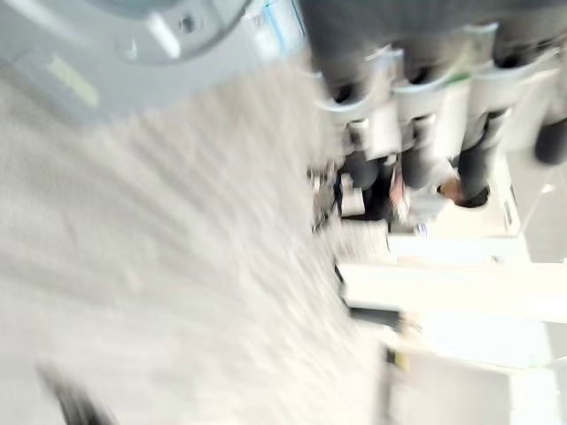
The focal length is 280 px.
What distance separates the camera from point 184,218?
44.83 inches

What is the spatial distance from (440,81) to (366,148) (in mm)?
40

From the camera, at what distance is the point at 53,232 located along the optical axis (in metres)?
0.704

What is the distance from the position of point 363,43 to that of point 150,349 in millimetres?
1170

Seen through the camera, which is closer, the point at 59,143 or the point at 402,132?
the point at 402,132

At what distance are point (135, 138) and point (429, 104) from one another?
1.042 meters

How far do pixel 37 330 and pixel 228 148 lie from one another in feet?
3.214

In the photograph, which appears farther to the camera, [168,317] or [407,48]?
[168,317]

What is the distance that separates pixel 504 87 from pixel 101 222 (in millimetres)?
978

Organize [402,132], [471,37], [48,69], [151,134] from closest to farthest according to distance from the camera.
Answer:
[471,37]
[402,132]
[48,69]
[151,134]

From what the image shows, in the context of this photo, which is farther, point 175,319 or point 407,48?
point 175,319

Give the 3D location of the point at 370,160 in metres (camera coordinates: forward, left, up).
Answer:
(0.136, -0.039, 0.034)

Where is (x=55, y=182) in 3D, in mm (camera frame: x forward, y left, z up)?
(703, 597, 118)

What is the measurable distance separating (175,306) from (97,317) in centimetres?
30.8

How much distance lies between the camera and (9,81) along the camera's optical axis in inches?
23.47

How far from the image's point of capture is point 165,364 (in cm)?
106.4

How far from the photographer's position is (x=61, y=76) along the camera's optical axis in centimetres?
65.0

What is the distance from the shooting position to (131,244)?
3.053ft

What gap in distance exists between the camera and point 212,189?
1.269 meters

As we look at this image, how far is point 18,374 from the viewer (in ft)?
2.040

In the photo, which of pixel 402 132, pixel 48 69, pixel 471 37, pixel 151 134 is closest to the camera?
pixel 471 37

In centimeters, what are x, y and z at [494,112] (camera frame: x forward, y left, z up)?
(9.6, -7.0, 4.0)

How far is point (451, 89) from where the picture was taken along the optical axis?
0.091m
